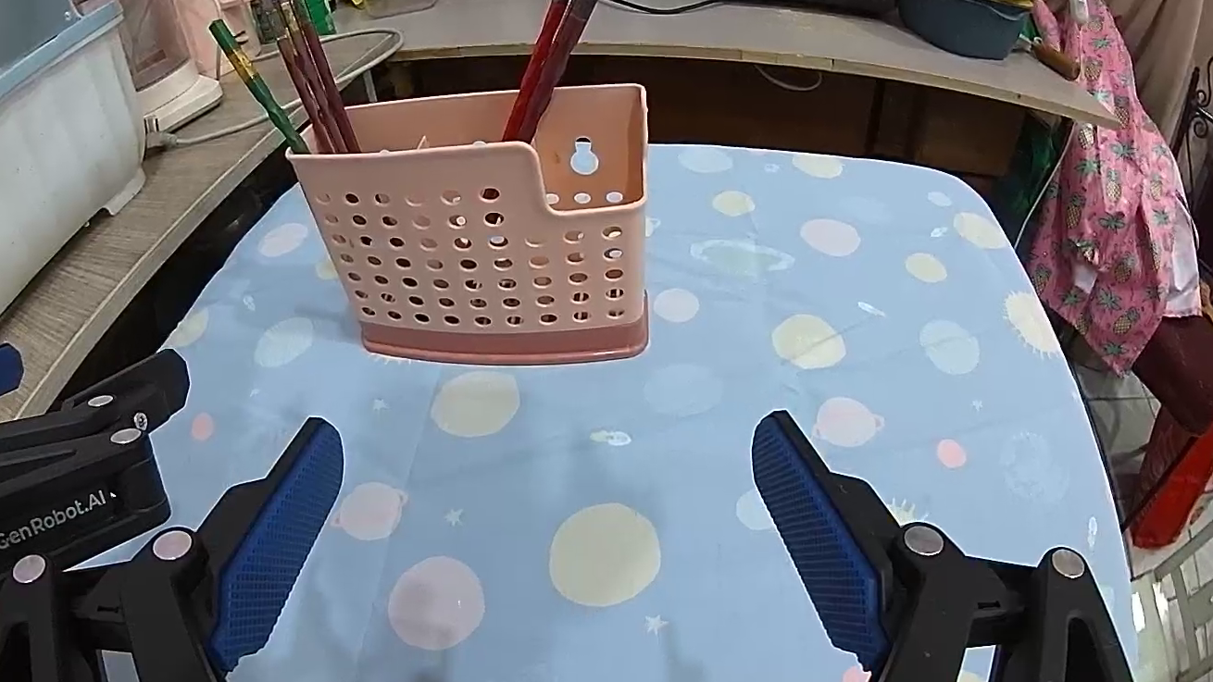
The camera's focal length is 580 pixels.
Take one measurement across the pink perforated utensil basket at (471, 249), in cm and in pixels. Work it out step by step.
Actual span ~ 15.9 cm
Edges: (464, 94), (483, 363)
Span in the image = sqrt((483 - 464)**2 + (363 - 94)**2) = 270 px
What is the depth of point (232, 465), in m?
0.30
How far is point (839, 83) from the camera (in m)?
0.71
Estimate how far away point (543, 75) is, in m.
0.28
